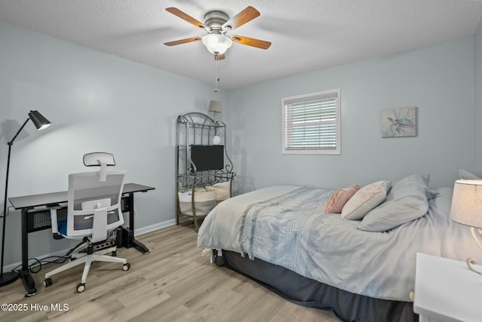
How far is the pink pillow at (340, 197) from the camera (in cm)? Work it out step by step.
Opposite edges: (353, 185), (331, 213)
Actual span ≈ 33.5 cm
Span in the image = sqrt((353 - 331)^2 + (213 - 185)^2) = 36 px
Focal length ≈ 240 px
Distance = focal length * actual span / span in the image = 240 * 33.5 / 36 = 223.3 cm
